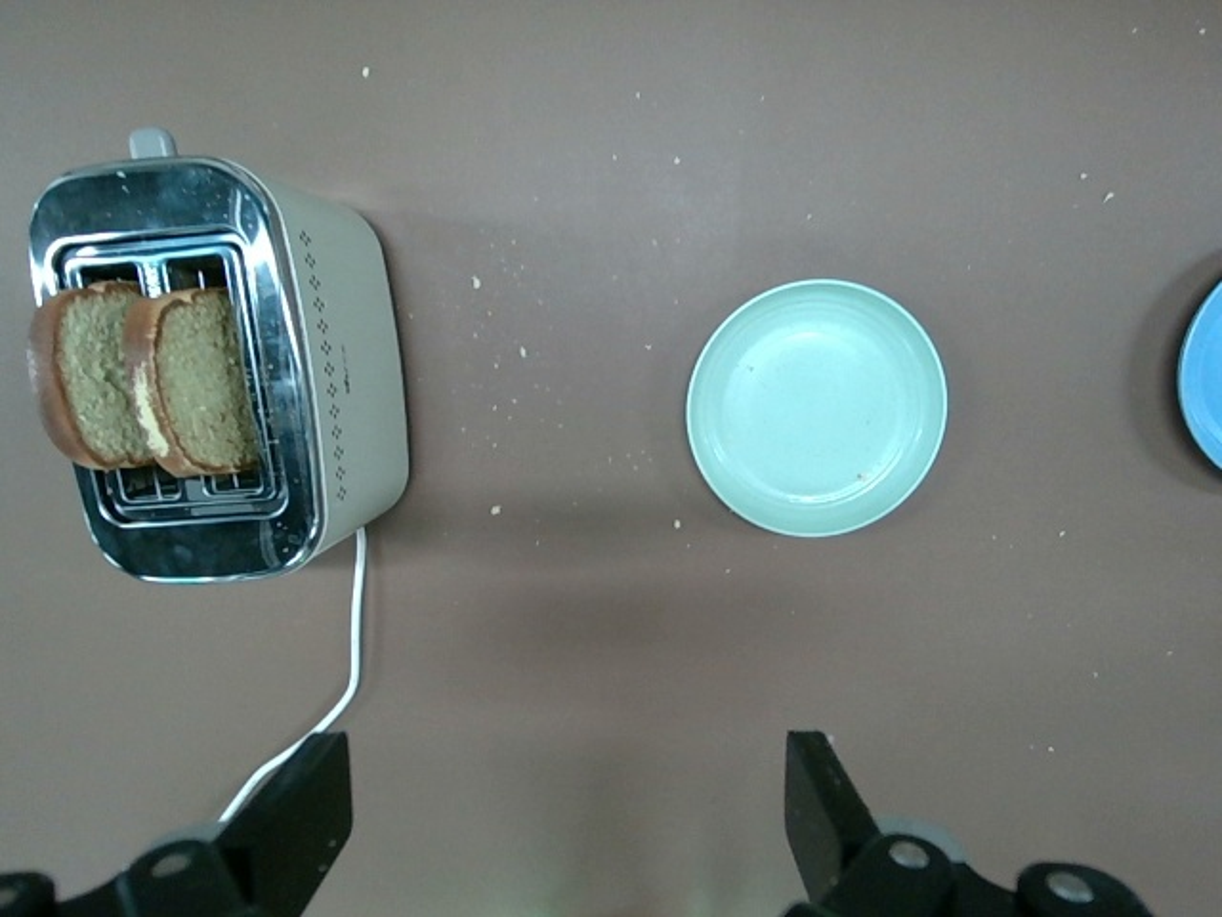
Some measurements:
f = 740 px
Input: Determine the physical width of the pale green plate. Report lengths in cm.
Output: 19.8
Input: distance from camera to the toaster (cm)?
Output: 47.6
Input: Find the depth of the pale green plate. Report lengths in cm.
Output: 58.1
